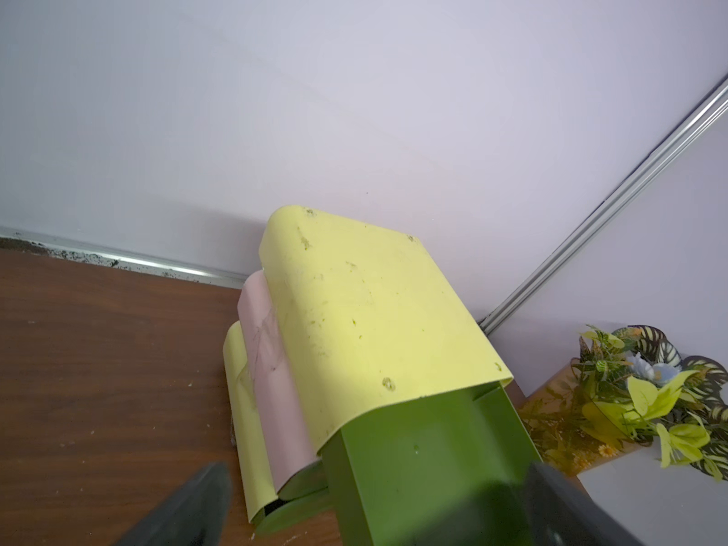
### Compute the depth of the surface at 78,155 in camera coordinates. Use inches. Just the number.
14.6

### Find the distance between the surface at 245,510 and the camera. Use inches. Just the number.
11.6

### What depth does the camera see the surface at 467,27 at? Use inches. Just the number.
15.6

